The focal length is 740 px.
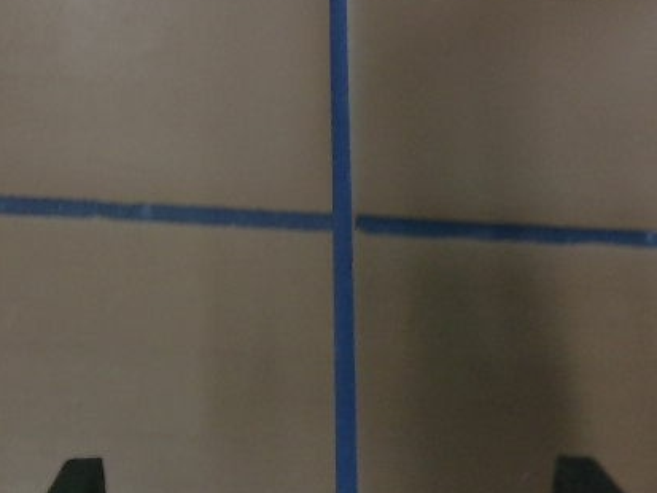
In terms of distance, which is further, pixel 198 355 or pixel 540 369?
pixel 540 369

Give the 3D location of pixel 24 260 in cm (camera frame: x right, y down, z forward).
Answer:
(-14.2, 0.6, 33.6)

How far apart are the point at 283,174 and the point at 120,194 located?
80mm

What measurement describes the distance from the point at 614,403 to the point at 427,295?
0.10 m

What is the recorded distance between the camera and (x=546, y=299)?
37.2 centimetres

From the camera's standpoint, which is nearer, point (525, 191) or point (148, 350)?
point (148, 350)

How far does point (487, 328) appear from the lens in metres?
0.37

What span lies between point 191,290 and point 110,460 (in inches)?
3.31

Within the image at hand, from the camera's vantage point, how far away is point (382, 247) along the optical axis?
363 mm

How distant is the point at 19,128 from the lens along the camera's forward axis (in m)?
0.34

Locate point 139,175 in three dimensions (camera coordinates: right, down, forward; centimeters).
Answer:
(-9.1, -3.4, 34.9)

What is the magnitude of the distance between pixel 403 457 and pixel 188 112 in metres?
0.19

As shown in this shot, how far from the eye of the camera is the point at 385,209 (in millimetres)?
366

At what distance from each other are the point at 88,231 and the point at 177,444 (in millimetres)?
107

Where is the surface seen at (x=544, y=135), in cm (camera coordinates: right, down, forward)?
(11.0, -5.7, 38.3)

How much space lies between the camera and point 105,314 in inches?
13.36

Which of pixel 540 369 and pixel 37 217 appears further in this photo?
pixel 540 369

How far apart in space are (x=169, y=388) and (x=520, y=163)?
20.6 cm

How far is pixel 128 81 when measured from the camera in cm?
35.4

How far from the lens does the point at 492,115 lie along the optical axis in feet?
1.25

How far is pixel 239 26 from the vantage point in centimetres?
36.6
